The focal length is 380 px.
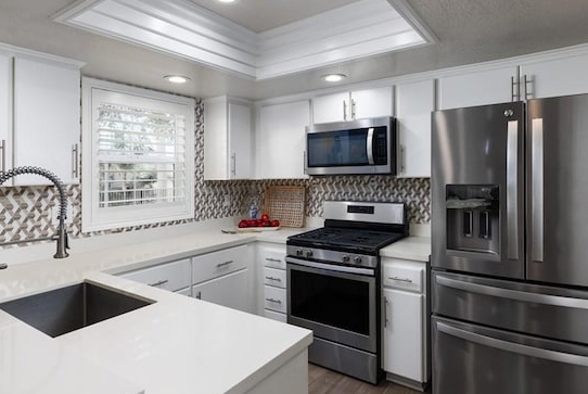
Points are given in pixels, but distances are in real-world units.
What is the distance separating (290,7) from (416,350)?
219cm

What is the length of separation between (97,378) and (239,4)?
2104mm

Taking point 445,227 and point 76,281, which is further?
point 445,227

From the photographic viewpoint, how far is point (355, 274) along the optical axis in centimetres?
246

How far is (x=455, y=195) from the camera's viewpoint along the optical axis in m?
2.03

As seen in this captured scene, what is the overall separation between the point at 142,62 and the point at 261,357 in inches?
78.3

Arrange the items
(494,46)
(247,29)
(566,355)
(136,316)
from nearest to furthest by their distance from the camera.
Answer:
(136,316) → (566,355) → (494,46) → (247,29)

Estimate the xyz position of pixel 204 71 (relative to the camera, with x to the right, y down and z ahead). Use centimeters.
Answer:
(-58, -81, 245)

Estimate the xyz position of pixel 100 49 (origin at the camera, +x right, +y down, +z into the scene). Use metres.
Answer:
(-1.06, -0.80, 2.06)

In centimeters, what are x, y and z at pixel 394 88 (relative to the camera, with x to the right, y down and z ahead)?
(71, -77, 273)

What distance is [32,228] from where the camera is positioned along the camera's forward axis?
2284 millimetres

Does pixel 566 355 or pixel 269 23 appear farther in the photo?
pixel 269 23

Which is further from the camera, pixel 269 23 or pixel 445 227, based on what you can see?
pixel 269 23

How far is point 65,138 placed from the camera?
221 centimetres

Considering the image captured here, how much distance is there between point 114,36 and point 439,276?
2.07 m

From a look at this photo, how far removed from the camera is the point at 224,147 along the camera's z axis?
3.26m

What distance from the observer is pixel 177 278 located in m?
2.46

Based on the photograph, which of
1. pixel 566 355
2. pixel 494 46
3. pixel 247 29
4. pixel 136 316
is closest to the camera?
pixel 136 316

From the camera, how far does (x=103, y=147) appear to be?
2.68 meters

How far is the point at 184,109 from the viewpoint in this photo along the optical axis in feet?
10.7

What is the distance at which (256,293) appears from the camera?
10.1 feet

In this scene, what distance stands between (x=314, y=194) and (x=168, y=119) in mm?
1417

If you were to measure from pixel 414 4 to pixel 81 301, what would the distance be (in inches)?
78.0
